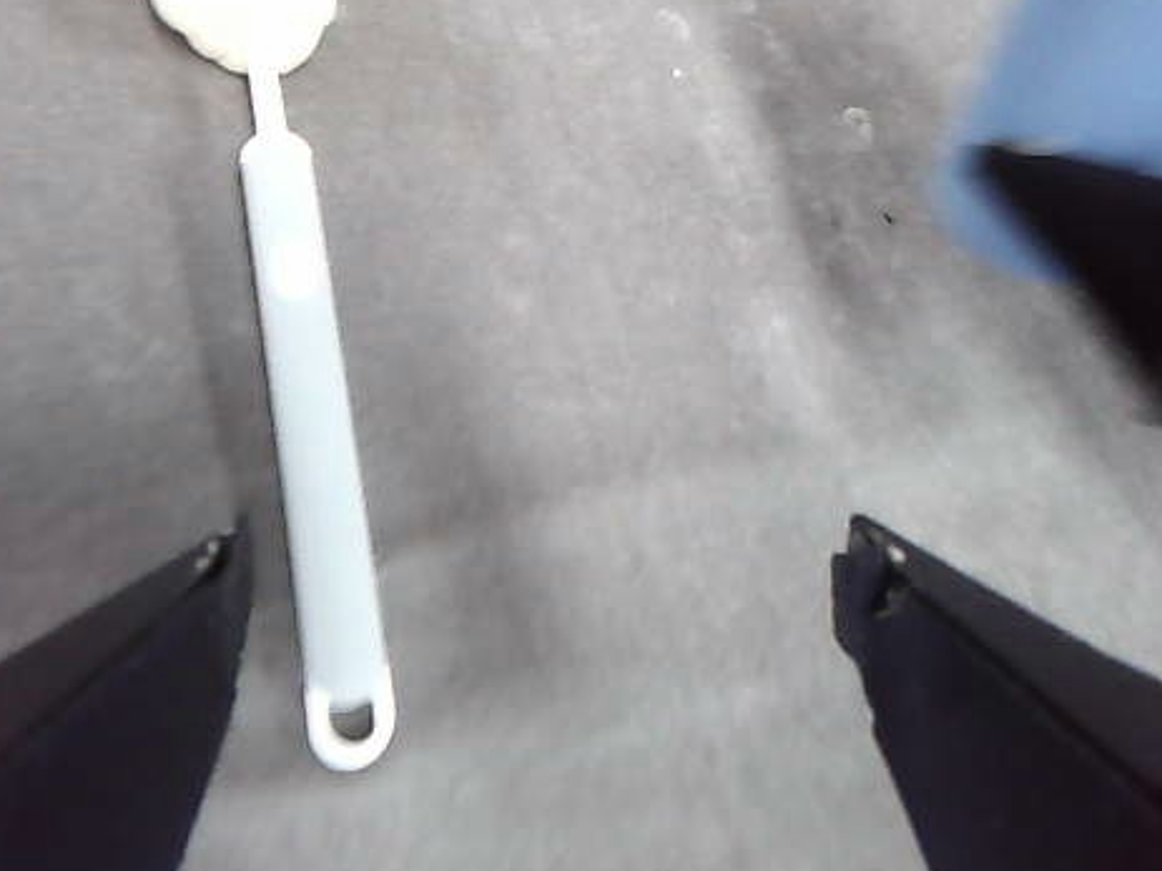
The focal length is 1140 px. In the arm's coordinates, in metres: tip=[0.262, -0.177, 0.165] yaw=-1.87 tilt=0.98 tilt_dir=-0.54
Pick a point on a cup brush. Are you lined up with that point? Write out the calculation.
Cup brush: at (292, 327)
Going straight down, the gripper lands at: (319, 812)
Offset right in the picture ~ -0.023 m
Offset up in the picture ~ 0.109 m
Picture right, in the arm's axes = (cos(yaw), sin(yaw)) = (cos(-1.87), sin(-1.87)) = (-0.295, -0.956)
Picture up, in the arm's axes = (-sin(yaw), cos(yaw)) = (0.956, -0.295)
Move = offset right * picture right + offset up * picture up = -0.023 * (-0.295, -0.956) + 0.109 * (0.956, -0.295) = (0.111, -0.010) m
New position = tip + move = (0.262, -0.177) + (0.111, -0.010) = (0.373, -0.187) m
Distance to move = sqrt(0.111**2 + (-0.010)**2) = 0.111 m
Lined up (within 0.02 m)? 0.111 >= 0.02, so no
